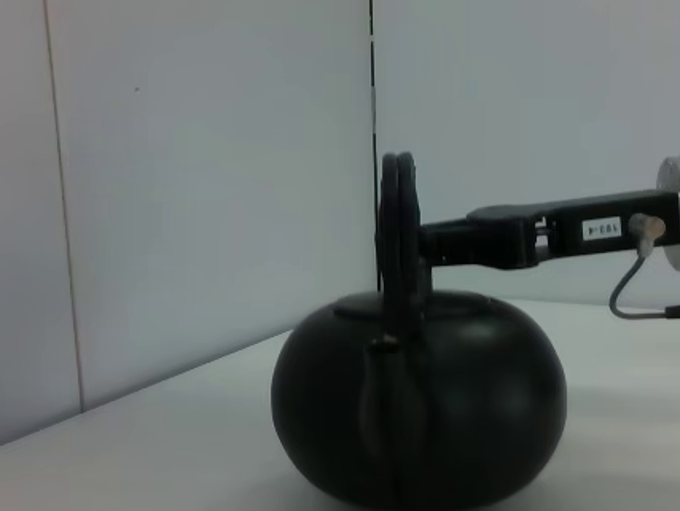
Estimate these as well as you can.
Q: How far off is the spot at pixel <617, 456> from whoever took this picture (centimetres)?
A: 53.0 centimetres
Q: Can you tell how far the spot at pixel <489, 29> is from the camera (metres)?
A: 0.887 metres
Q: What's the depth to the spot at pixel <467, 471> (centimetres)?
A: 41.5 centimetres
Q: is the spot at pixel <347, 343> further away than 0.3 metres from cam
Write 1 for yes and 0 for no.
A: 1
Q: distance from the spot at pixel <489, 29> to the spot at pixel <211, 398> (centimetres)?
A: 43.6 centimetres
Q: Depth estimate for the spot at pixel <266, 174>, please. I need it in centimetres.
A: 81.3 centimetres
